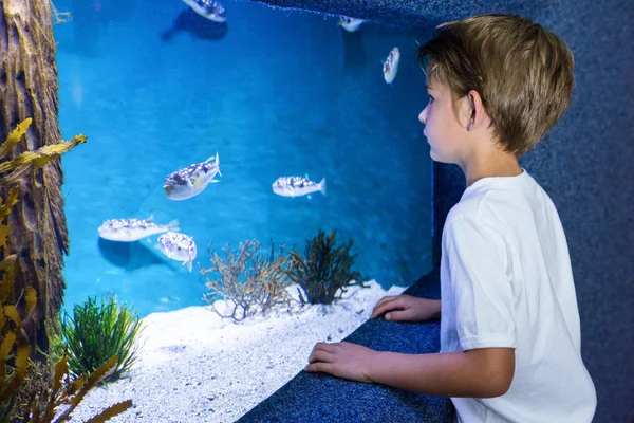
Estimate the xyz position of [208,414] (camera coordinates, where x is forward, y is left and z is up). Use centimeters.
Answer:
(179, 37, -70)

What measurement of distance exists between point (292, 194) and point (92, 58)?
7.41 feet

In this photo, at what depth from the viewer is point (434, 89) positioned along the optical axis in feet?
5.12

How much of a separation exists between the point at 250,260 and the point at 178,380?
1.80 meters

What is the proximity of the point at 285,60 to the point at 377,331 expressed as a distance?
1.94 meters

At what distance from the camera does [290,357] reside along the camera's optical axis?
231cm

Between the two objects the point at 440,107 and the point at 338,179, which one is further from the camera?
the point at 338,179

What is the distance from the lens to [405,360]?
148 cm

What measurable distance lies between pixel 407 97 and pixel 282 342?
104 inches

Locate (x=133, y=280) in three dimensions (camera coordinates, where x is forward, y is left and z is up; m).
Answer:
(2.34, 0.82, -0.31)

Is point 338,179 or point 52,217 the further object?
point 338,179

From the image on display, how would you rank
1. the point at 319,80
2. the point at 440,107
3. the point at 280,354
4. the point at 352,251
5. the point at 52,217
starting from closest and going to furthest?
the point at 440,107 < the point at 52,217 < the point at 280,354 < the point at 319,80 < the point at 352,251

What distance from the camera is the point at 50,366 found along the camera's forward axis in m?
1.80

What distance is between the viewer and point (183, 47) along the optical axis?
2.29 metres

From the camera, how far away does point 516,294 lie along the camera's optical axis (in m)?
1.38

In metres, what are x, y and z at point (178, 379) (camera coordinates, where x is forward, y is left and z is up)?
(1.98, 0.53, -0.64)

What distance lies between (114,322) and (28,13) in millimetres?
1203

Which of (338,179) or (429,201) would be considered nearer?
(429,201)

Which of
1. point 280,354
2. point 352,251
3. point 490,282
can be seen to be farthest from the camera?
point 352,251

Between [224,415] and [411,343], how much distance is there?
0.71m

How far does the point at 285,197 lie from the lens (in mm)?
4195

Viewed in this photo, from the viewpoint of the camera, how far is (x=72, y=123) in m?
2.05

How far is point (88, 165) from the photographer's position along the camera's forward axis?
2.21 meters
